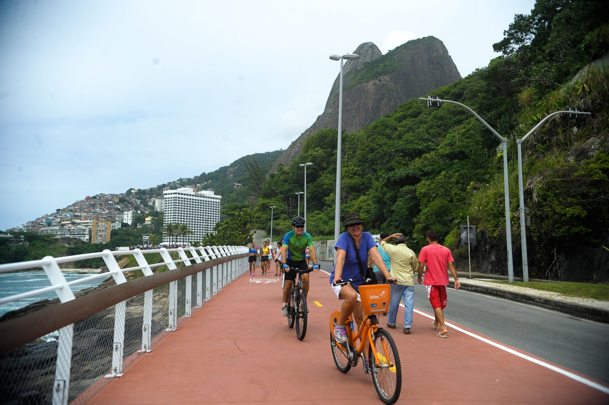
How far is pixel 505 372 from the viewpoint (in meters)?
5.70

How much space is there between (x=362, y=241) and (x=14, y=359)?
3.60m

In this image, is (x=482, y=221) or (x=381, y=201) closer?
(x=482, y=221)

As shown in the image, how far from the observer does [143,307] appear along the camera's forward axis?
691 centimetres

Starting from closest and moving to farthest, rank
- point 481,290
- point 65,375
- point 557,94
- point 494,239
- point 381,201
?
point 65,375 < point 481,290 < point 557,94 < point 494,239 < point 381,201

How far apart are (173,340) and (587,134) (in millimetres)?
16430

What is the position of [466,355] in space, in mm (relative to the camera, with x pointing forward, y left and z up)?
(6656, -2227, -2108)

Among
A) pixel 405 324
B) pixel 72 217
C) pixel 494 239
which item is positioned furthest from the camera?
pixel 494 239

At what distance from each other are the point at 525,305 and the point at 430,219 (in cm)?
2781

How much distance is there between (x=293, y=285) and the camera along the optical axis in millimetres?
9000

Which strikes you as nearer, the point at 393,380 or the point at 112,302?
the point at 393,380

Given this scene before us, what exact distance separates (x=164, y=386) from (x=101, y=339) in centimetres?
83

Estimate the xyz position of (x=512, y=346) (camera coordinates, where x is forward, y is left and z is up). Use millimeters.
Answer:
(7312, -3149, -2182)

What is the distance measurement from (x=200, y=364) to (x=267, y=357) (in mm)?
905

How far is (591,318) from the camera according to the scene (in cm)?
1045

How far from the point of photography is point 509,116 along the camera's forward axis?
35469mm

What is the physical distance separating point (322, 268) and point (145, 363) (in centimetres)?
3007

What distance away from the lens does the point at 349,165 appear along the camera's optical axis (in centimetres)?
7456

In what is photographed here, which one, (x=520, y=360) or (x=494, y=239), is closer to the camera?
(x=520, y=360)

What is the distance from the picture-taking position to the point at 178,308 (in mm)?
9461

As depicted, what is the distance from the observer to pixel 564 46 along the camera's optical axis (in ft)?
40.7

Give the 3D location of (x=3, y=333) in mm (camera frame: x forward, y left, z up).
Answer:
(3033, 1892, -822)

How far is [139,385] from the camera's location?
203 inches
